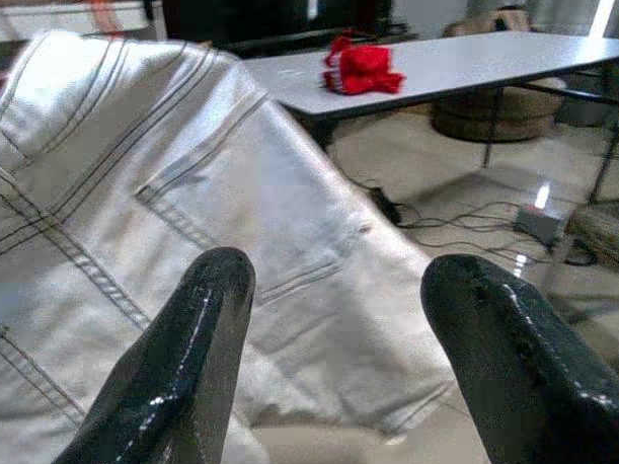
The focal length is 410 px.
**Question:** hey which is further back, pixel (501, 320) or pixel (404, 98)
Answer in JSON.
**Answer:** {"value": "pixel (404, 98)"}

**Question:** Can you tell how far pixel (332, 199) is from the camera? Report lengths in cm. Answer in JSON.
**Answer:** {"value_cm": 32.2}

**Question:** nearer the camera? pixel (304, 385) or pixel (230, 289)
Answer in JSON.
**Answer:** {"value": "pixel (230, 289)"}

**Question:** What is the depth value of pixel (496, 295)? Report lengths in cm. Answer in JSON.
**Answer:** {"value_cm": 7.5}

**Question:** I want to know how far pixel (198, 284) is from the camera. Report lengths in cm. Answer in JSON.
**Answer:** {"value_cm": 7.7}

